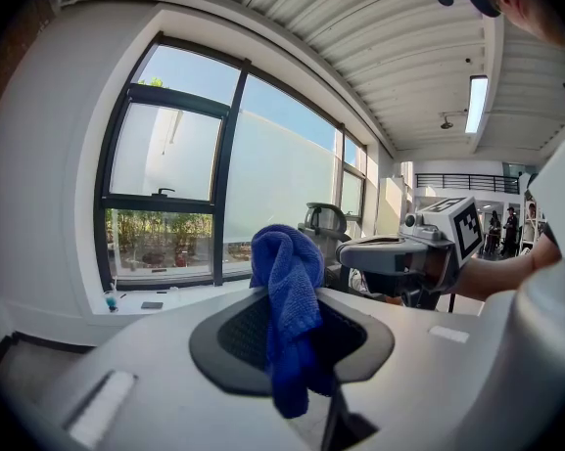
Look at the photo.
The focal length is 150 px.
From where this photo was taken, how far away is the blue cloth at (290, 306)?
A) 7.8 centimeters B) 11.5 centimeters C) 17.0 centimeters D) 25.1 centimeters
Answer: A
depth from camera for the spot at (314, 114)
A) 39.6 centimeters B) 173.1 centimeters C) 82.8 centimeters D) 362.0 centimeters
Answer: B
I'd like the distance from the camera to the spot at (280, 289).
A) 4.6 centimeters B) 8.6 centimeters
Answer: B
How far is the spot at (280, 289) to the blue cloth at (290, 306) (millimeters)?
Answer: 12 millimeters.
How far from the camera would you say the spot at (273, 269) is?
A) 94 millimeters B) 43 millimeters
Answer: A
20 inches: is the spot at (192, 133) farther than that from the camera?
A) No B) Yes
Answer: B
